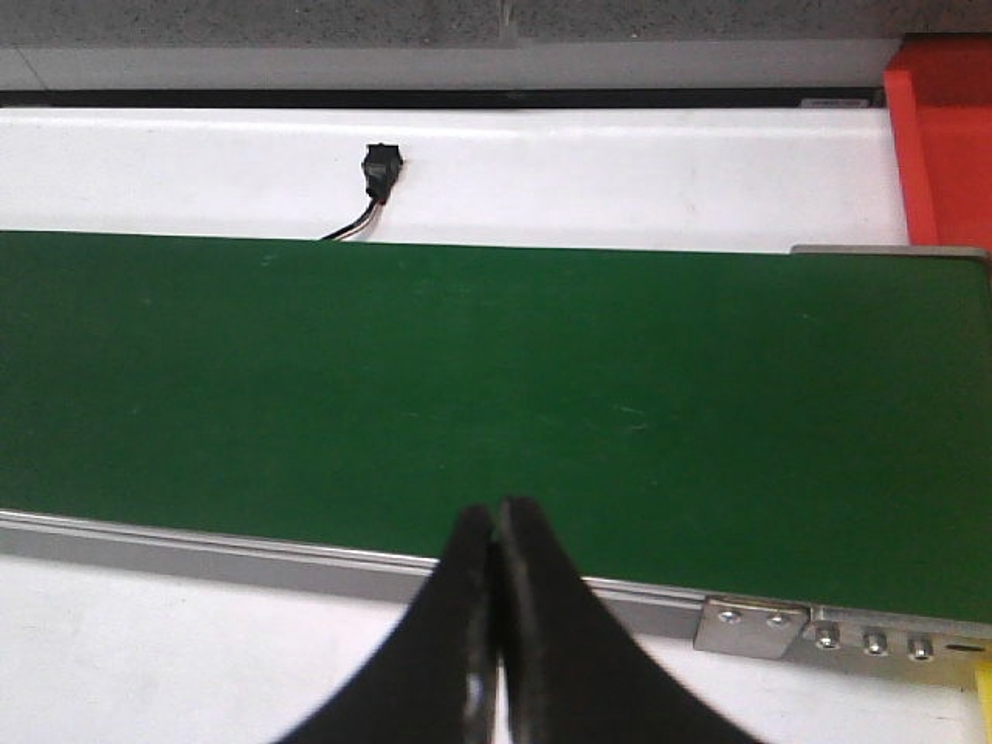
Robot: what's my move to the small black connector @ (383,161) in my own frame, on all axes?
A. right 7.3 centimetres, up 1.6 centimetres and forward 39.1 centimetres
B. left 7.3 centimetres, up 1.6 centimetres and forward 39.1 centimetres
B. left 7.3 centimetres, up 1.6 centimetres and forward 39.1 centimetres
